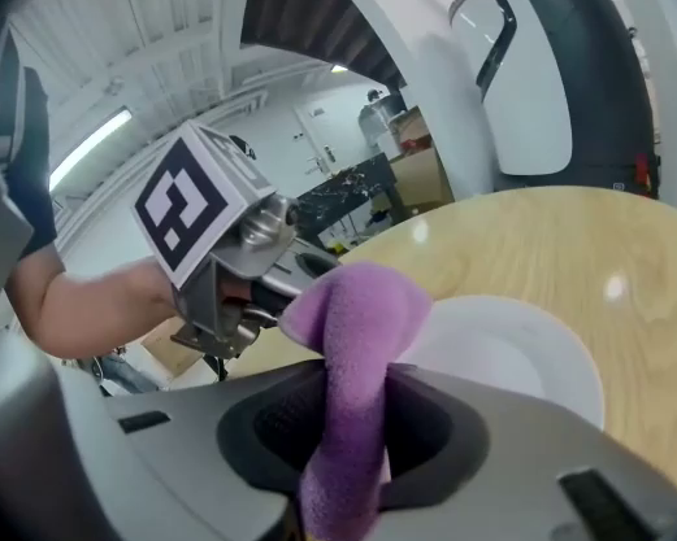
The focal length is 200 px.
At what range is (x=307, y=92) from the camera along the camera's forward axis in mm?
2790

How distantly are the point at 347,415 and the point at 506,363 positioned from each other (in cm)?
10.3

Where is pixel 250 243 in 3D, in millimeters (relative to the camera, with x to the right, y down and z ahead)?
(-51, -16, 110)

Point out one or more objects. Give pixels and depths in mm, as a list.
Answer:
- plate (510,352): 98 mm
- cloth (355,376): 84 mm

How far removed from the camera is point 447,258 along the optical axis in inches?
8.31

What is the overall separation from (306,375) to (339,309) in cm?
3.4

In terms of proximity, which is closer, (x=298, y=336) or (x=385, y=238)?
(x=298, y=336)

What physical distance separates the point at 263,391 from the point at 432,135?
3.237 ft

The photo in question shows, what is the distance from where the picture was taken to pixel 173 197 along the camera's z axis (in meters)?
0.085

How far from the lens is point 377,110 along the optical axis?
159.2 centimetres

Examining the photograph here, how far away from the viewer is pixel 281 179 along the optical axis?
3.066 metres

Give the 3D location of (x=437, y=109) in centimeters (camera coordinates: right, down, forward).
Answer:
(38.3, -64.6, 60.0)

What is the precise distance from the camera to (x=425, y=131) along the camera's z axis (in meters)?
1.037

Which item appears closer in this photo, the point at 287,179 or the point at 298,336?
the point at 298,336

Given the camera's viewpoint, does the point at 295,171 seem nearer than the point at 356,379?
No

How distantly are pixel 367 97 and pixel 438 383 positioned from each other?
4747 millimetres

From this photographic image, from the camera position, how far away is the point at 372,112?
163.4 cm

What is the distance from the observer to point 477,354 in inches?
4.34
